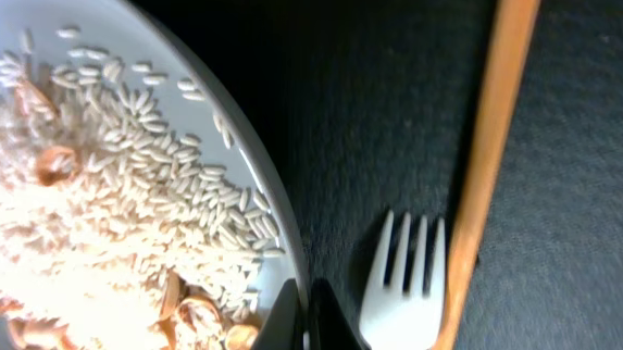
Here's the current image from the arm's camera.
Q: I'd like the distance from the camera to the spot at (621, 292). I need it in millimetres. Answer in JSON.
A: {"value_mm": 109}
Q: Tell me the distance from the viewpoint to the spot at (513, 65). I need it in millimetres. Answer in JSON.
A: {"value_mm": 91}
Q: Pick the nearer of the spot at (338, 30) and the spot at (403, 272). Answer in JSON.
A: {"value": "spot at (338, 30)"}
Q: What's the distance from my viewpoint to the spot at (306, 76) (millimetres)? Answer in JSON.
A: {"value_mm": 104}
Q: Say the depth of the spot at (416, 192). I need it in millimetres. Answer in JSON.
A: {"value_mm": 110}
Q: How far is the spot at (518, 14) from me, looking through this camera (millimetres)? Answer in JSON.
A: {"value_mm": 87}
